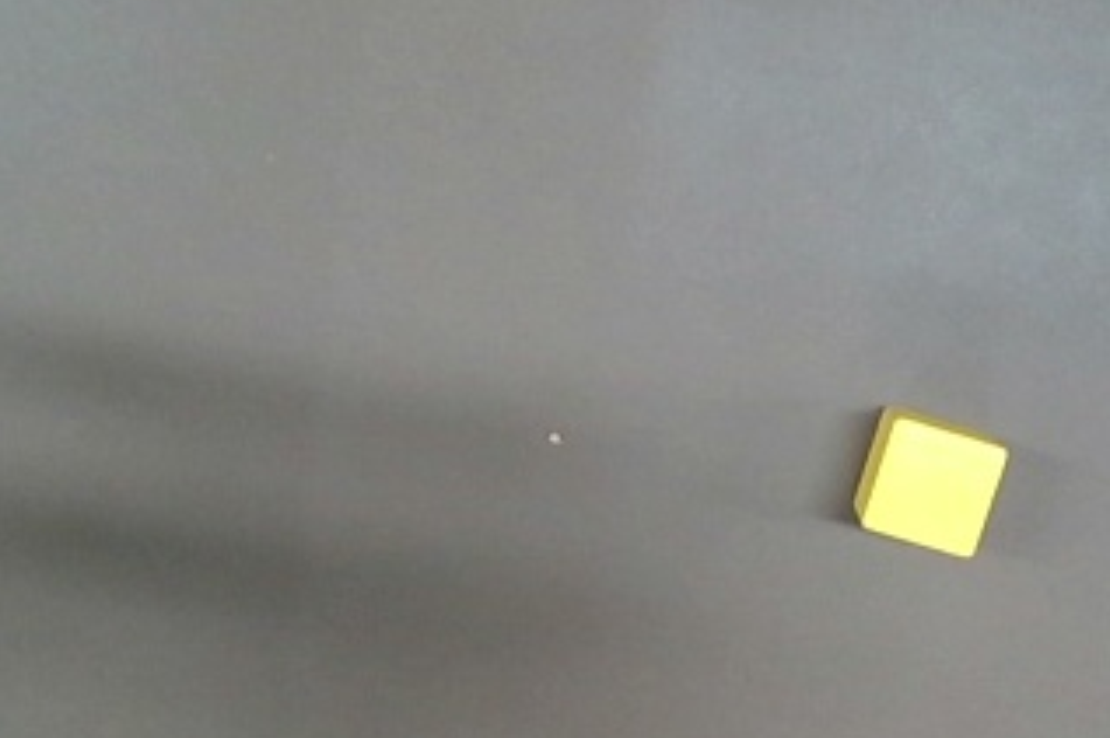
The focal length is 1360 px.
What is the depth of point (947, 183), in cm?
58.7
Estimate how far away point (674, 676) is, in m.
0.640
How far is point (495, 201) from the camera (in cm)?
59.3
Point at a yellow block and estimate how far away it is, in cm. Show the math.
Location: (929, 470)
Edges: (866, 463), (993, 503)
Apparent size = √((993 − 866)² + (503 − 463)²) = 133 px
True size ≈ 5.5 cm
Distance from the camera = focal length × true size ÷ apparent size = 1360 × 5.5 ÷ 133 = 56.2 cm
